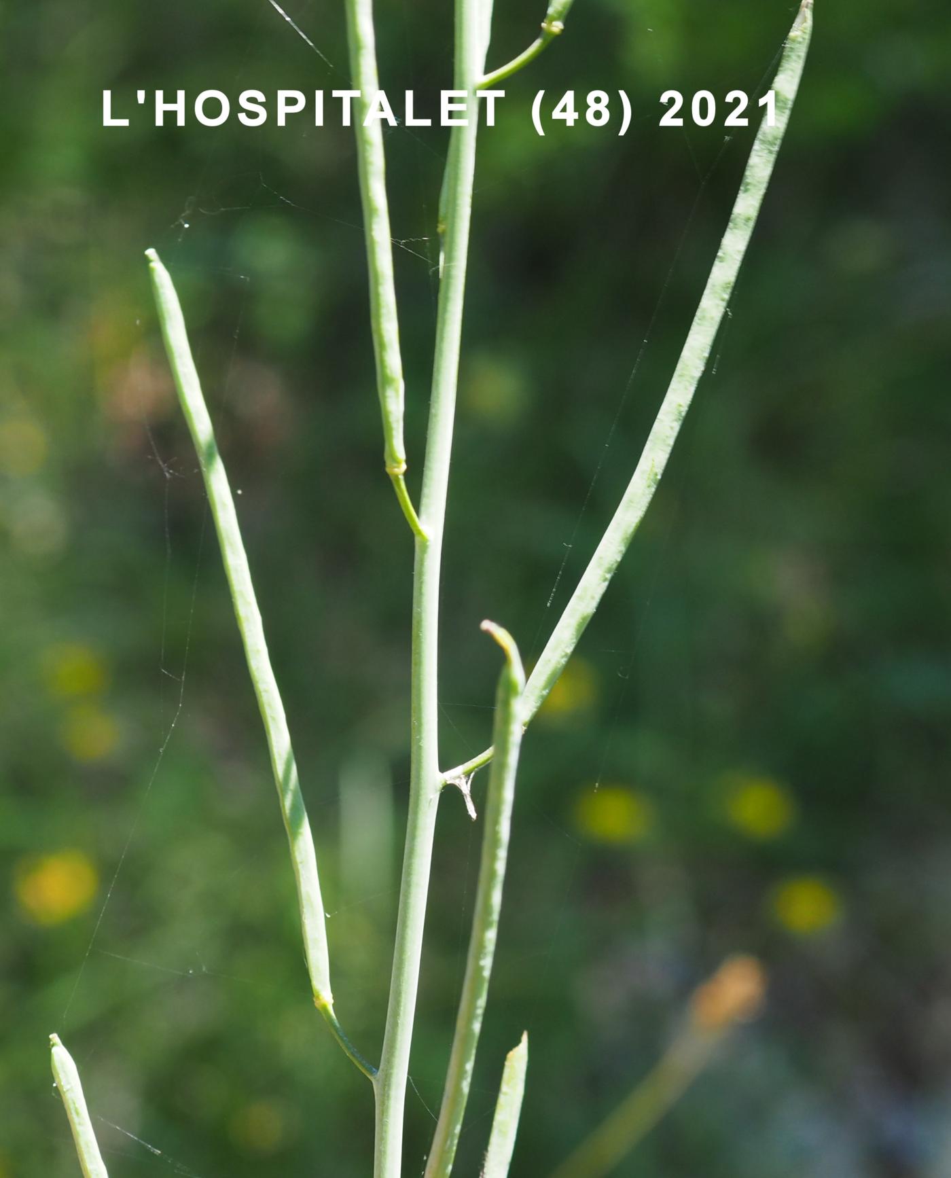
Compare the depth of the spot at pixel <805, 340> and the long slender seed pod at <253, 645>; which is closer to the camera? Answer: the long slender seed pod at <253, 645>
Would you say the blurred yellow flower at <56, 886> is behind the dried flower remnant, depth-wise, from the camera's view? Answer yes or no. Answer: yes
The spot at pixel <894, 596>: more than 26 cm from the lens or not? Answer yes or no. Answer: yes
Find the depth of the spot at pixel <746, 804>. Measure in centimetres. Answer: 31.3 cm
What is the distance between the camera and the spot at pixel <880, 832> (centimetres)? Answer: 33.2 cm
